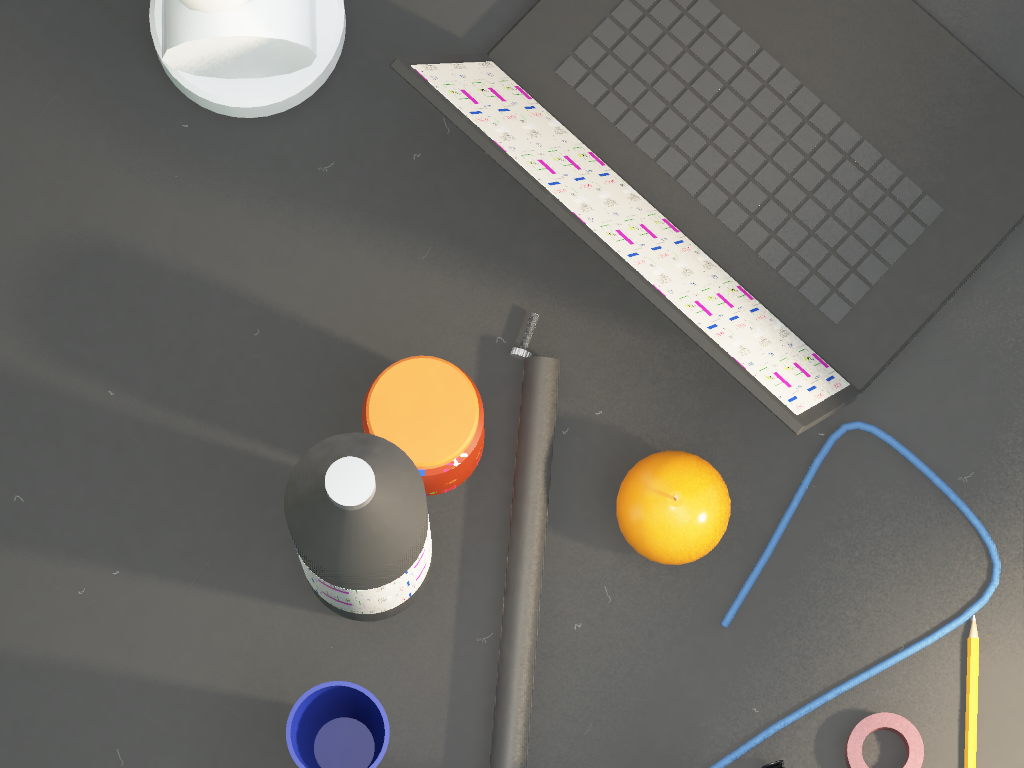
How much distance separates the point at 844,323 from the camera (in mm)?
2502

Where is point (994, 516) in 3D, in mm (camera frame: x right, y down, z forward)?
(329, 90, 2489)

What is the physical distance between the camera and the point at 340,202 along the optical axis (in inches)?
99.59

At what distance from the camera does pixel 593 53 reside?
8.325 feet

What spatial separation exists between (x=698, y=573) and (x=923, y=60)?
39.2 centimetres

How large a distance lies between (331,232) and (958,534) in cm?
47.8

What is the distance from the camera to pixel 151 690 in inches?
97.00

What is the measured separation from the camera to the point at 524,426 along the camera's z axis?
2.477 metres

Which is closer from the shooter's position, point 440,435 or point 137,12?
point 440,435

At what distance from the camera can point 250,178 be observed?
253.3cm

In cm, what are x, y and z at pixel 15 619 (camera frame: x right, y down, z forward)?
(-33.6, 16.0, 247.3)

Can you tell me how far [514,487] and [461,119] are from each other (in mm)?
284

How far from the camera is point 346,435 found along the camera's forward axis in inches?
88.87

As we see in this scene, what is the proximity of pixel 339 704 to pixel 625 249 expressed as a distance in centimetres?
36.1

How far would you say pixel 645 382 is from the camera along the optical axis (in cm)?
250.6
